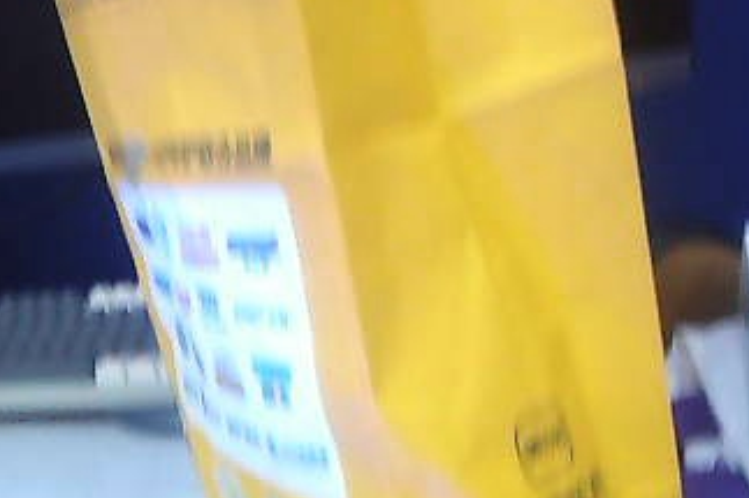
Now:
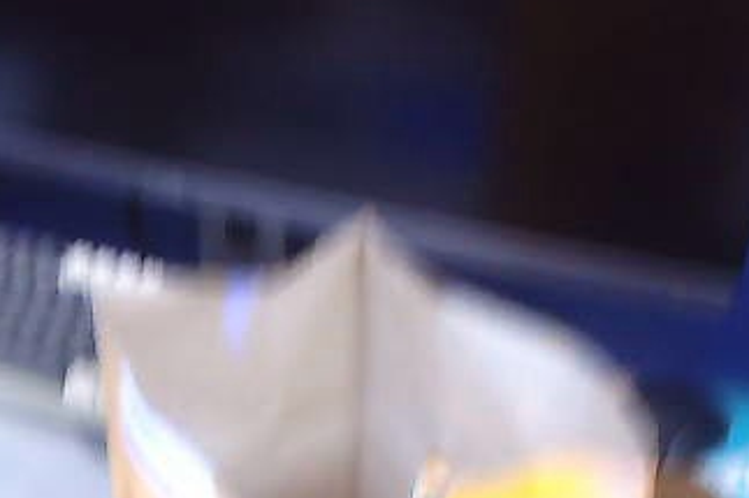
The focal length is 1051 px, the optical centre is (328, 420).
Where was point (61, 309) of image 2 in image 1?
[87, 328]
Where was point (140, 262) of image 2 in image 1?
hidden
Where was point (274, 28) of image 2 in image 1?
out of view
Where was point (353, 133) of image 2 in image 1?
hidden
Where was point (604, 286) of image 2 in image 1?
hidden
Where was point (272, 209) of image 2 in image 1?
hidden
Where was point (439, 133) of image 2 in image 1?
out of view
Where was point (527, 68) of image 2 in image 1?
out of view
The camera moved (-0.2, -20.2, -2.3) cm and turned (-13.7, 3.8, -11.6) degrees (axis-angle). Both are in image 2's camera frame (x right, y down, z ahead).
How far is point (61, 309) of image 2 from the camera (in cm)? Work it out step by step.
In image 1: (87, 328)
Lens distortion: small
Corrected for the turn = (87, 328) rotated by (13.7, -3.8, 11.6) degrees = (48, 3)
Parallax in y = 3 − 309 = -306 px
Pixels from centre = 3 − 420 = -417 px
Depth = (focal length × move down − pixels from centre × move ahead) ÷ parallax = (1051 × (-20.2) − (-417) × (-2.3)) ÷ (-306) = (-21230.2 − 959.1) ÷ (-306) = -22189.3 ÷ (-306) = 72.5 cm
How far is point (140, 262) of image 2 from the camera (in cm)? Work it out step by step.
In image 1: hidden, so can't triangulate
Depth by eye ≈ 81.9 cm
